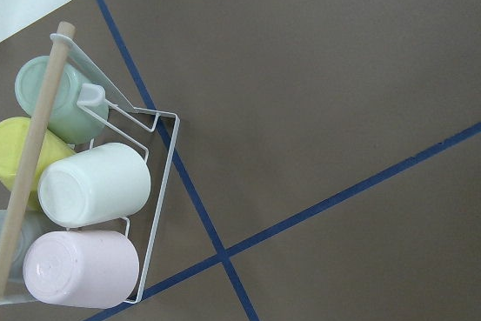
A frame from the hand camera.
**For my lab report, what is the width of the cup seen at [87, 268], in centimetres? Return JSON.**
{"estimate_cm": 6.3}

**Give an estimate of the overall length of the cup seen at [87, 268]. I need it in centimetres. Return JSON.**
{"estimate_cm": 10.0}

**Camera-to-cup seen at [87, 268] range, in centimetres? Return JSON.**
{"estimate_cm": 32.2}

